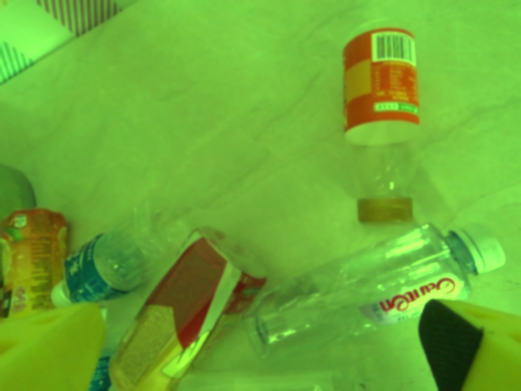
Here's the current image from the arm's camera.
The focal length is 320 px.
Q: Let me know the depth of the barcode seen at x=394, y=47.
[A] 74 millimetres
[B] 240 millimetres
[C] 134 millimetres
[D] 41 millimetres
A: [B] 240 millimetres
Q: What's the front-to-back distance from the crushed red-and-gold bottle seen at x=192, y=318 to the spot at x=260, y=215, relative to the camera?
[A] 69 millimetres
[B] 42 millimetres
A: [A] 69 millimetres
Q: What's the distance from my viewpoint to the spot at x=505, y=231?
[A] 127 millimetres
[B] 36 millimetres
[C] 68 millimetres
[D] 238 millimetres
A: [D] 238 millimetres
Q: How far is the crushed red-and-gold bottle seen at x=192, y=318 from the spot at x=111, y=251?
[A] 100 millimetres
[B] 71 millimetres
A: [A] 100 millimetres
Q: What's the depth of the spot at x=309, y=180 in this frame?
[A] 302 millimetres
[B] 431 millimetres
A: [A] 302 millimetres
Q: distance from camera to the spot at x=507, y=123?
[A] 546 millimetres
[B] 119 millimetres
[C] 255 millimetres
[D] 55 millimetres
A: [C] 255 millimetres
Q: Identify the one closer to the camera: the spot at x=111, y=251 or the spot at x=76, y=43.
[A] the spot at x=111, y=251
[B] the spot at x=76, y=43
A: [A] the spot at x=111, y=251
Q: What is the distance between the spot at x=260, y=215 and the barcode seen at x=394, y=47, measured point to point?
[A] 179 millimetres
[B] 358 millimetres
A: [A] 179 millimetres
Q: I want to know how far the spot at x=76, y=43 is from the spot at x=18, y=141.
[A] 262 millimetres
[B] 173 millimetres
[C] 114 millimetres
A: [B] 173 millimetres
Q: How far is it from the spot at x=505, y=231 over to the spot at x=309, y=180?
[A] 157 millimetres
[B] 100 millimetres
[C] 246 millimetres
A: [A] 157 millimetres
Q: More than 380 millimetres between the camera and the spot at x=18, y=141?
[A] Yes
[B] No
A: [A] Yes
